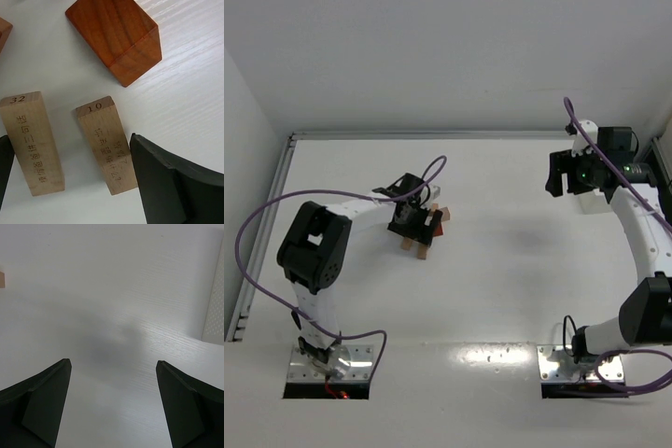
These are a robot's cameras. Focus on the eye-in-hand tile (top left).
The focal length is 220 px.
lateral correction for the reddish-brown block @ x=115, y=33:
Right
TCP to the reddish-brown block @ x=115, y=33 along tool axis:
1.5 centimetres
